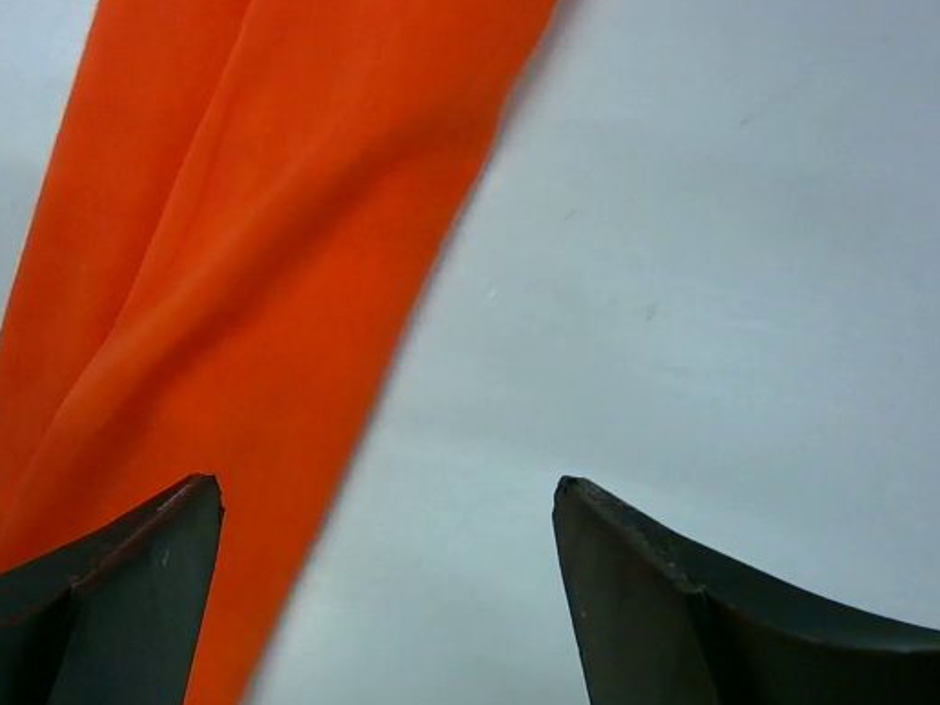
With the gripper as reference, the orange cloth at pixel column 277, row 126 sits to the left.
Looking through the camera, the orange cloth is about 24 centimetres away.
